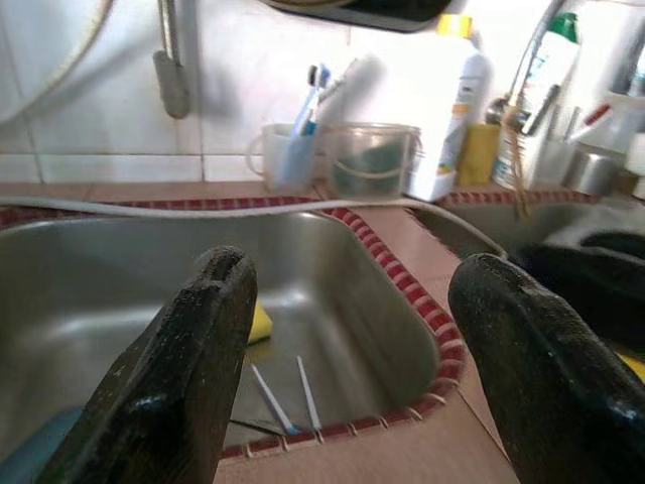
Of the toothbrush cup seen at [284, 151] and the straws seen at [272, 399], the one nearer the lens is the straws.
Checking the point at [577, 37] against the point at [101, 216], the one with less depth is the point at [101, 216].
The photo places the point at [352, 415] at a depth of forty-two centimetres.
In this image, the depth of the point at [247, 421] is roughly forty-one centimetres.
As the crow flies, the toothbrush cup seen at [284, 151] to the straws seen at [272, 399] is twenty-nine centimetres.
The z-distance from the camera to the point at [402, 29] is fifty-three centimetres.
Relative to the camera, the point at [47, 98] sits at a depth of forty-five centimetres.
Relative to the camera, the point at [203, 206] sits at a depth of forty-nine centimetres.
